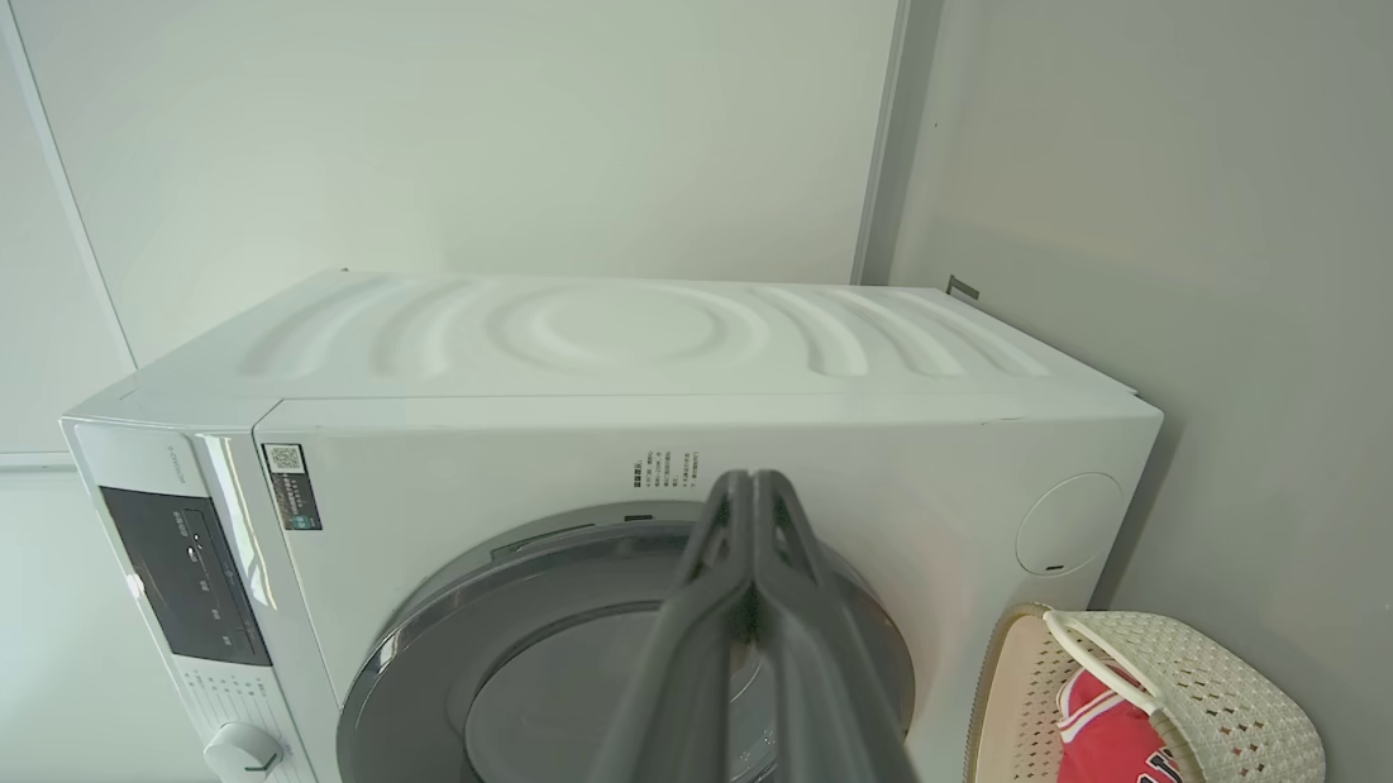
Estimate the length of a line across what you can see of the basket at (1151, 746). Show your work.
Actual span ≈ 26.2 cm
Edge pixels: (968, 746), (1321, 746)
Span in pixels = 1321 - 968 = 353 px
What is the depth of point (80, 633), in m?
1.03
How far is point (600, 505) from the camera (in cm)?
45.1
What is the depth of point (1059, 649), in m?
0.51
